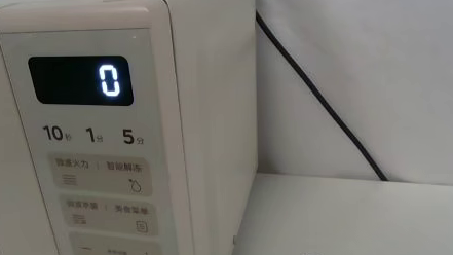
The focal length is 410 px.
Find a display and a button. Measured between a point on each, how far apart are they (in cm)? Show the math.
Display: at (88, 80), depth ≈ 18.7 cm
Button: at (92, 249), depth ≈ 23.6 cm
Gap in the image plane ≈ 9.2 cm
Depth gap = 23.6 - 18.7 = 4.9 cm
Total distance = √(gap in the image plane² + depth gap²) = √(9.2² + 4.9²) = 10.4 cm
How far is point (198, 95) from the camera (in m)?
0.23
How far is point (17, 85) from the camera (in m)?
0.20
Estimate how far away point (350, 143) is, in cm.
47.6
